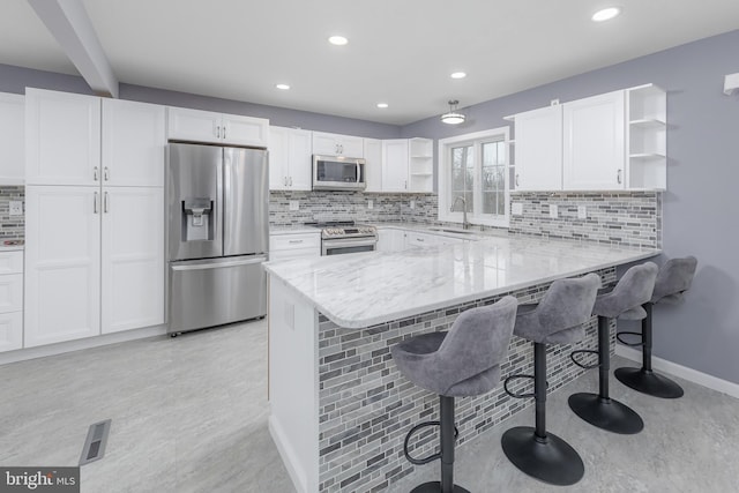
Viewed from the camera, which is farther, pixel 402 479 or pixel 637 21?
pixel 637 21

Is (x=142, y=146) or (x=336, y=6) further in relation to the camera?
(x=142, y=146)

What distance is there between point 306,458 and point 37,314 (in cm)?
283

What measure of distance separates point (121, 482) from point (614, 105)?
3828 millimetres

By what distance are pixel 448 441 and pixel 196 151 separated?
10.6ft

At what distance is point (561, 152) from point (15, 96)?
464 centimetres

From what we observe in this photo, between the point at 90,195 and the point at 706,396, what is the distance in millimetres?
4939

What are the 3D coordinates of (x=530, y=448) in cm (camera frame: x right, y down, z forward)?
(83, 105, 189)

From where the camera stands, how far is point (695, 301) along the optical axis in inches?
106

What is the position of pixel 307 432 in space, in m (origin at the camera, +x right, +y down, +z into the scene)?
(-0.26, 0.79, 1.56)

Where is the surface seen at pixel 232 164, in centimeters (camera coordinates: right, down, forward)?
(-135, -81, 361)

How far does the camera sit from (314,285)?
1597mm

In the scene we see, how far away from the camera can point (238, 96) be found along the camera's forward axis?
13.6ft

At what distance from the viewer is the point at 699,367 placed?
2682mm

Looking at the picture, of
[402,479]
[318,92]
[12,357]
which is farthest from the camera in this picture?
[318,92]

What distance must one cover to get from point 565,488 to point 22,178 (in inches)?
174

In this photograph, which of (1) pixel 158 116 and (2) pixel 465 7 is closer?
(2) pixel 465 7

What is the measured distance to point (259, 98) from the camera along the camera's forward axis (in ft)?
13.9

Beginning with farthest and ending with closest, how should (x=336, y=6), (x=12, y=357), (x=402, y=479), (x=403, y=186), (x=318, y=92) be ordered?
(x=403, y=186) > (x=318, y=92) > (x=12, y=357) > (x=336, y=6) > (x=402, y=479)

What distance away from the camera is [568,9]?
2.24 meters

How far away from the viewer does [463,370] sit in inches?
52.2

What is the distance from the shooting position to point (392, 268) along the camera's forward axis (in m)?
2.04

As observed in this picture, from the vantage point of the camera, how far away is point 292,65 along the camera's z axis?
10.5 ft
